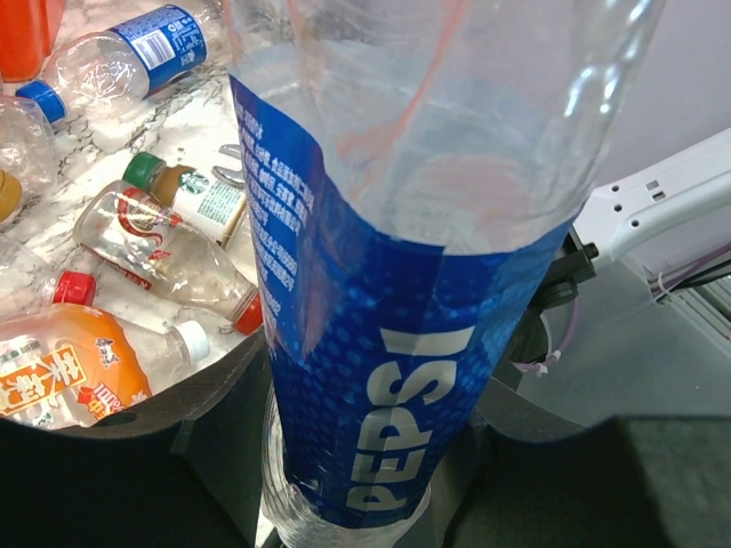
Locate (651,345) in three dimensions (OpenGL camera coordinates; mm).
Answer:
(398, -93, -625)

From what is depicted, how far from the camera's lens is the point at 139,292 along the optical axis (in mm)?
351

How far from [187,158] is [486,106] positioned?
42.7 cm

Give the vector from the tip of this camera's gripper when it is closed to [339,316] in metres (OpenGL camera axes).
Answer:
(0.003, 0.014, 0.089)

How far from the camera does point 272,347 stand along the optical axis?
0.085m

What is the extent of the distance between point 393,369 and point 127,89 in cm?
43.6

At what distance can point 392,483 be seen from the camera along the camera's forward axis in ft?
0.284

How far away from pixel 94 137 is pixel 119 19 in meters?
0.162

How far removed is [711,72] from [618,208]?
0.992 ft

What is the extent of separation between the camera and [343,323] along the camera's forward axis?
60 mm

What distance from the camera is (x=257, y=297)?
1.175 feet

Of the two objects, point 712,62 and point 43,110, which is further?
point 712,62

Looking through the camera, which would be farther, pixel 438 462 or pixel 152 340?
pixel 152 340

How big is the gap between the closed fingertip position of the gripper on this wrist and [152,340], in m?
0.200

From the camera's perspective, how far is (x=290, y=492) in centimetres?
11.0

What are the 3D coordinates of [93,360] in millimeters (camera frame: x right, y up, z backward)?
(-159, -46, -255)

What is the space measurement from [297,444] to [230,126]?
0.440 meters

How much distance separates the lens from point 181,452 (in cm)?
6.6

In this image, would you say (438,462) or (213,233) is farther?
(213,233)

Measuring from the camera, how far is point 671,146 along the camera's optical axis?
1.943 feet

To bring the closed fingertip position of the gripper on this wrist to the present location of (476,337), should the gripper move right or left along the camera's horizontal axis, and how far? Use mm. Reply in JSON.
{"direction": "right", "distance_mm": 21}

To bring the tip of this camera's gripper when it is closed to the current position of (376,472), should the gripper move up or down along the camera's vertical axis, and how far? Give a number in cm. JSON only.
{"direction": "down", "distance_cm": 1.7}

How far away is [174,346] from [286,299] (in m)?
0.269

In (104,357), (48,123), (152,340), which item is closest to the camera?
(104,357)

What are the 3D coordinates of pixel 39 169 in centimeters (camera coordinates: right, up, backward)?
(-23.8, 8.0, -32.0)

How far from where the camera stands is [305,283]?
0.208 ft

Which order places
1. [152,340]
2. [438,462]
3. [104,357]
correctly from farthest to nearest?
[152,340] → [104,357] → [438,462]
